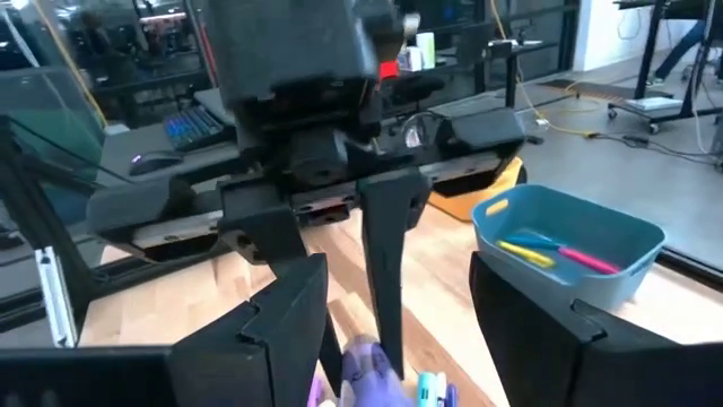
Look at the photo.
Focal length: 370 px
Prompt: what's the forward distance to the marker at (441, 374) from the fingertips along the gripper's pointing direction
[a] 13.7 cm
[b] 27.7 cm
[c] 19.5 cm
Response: [c]

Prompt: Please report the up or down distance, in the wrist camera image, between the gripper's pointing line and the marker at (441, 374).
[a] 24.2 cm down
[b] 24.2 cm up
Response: [a]

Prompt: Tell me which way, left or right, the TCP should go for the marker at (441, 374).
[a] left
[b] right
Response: [b]

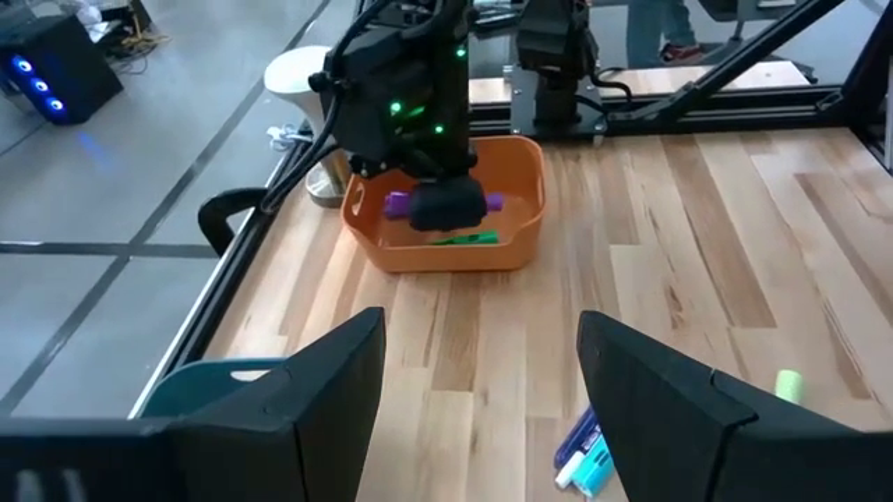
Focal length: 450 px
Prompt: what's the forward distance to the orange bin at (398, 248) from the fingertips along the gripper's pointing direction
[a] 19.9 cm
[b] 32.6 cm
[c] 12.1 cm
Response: [b]

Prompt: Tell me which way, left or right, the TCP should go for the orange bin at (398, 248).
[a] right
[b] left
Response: [b]

